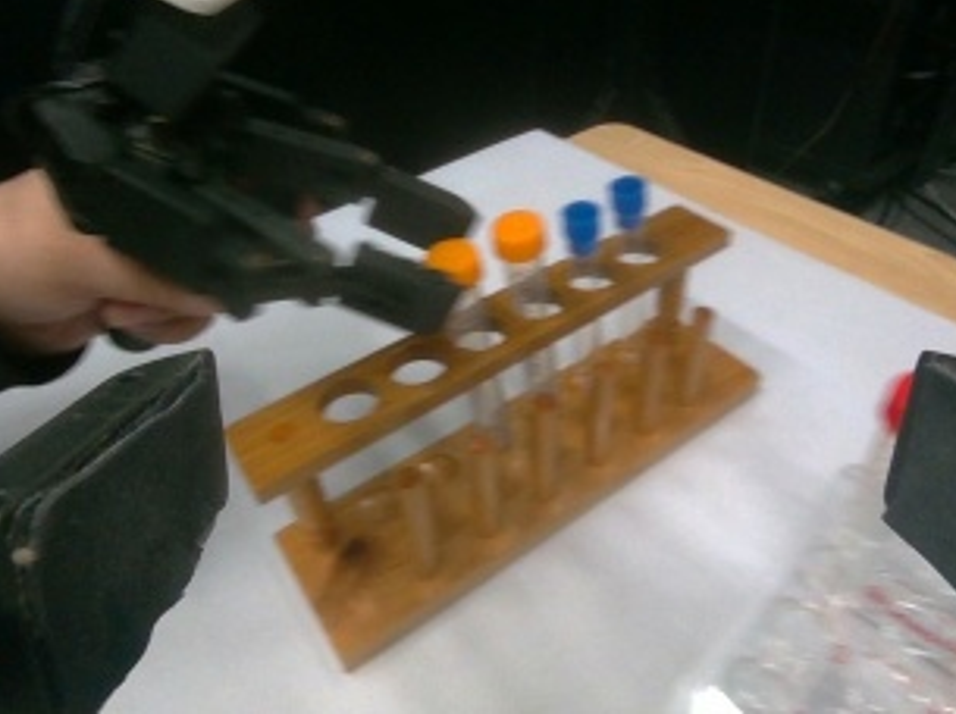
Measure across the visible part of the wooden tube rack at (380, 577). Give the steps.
Actual size ≈ 20.6 cm
Opposite edges: (282, 550), (706, 339)
Size in the image = √((706 - 282)² + (550 - 339)²) = 474 px
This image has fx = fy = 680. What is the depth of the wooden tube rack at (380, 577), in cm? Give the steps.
Distance from the camera = focal length · actual size / size in the image = 680 · 20.6 / 474 = 29.6 cm
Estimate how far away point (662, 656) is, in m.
0.258
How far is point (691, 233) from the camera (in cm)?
32.3
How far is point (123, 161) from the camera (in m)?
0.196
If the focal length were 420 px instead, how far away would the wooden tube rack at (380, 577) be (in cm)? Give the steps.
Distance from the camera = focal length · actual size / size in the image = 420 · 20.6 / 474 = 18.3 cm
